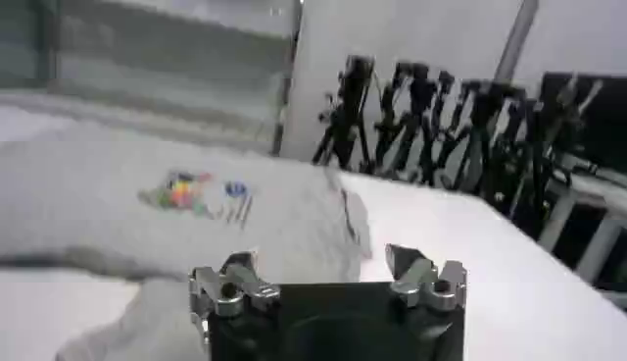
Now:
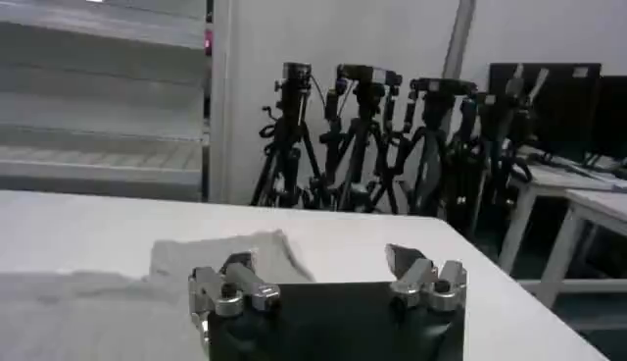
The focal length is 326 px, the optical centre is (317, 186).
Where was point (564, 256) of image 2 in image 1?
[595, 259]
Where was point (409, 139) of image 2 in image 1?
[455, 136]
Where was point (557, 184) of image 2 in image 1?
[599, 194]
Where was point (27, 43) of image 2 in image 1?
[138, 25]
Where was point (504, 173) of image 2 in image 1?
[544, 177]
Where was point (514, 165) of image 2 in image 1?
[556, 170]
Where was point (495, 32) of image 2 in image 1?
[553, 41]
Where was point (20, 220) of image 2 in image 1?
[164, 154]
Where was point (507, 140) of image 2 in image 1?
[551, 147]
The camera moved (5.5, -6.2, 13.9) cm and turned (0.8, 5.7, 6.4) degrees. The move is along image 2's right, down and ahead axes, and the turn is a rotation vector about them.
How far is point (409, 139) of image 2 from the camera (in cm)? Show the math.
Match in image 1: (455, 136)
Lens distortion: small
Corrected for the turn = (455, 136) rotated by (-0.8, -5.7, -6.4) degrees = (412, 130)
Disparity in y = 130 − 139 = -9 px, too small to triangulate
Depth ≈ 130.9 cm
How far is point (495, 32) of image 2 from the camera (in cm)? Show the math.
Match in image 1: (553, 41)
Lens distortion: small
Corrected for the turn = (553, 41) rotated by (-0.8, -5.7, -6.4) degrees = (490, 33)
Disparity in x = 490 − 495 = -5 px, too small to triangulate
Depth ≈ 160.5 cm
